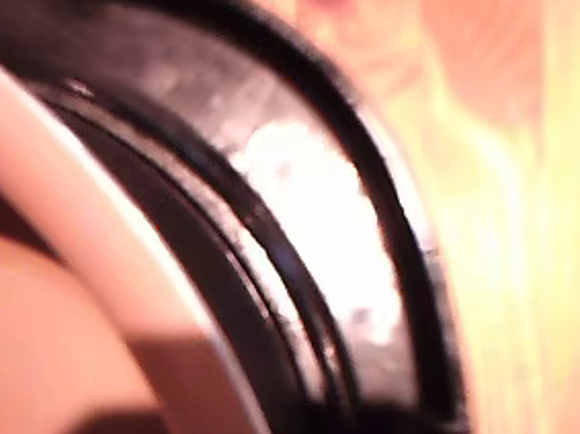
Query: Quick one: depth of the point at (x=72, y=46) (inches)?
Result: 6.6 in.
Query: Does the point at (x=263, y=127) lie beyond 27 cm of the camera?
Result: No.
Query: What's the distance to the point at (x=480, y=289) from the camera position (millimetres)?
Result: 302 mm.
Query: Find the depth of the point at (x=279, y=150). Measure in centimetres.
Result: 16.5 cm.
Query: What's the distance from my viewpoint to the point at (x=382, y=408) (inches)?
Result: 6.2 in.
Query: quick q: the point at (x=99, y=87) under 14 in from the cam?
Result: Yes.
